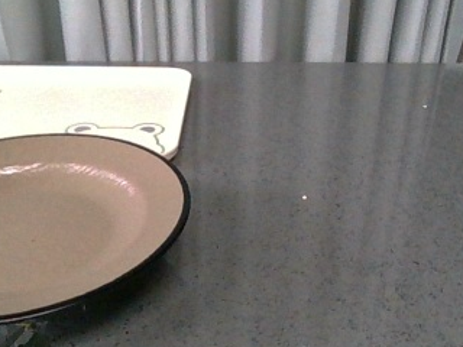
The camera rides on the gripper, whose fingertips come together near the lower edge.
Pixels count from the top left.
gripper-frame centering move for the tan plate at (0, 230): Left: 16.4 centimetres; down: 14.2 centimetres
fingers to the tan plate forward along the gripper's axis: 26.1 centimetres
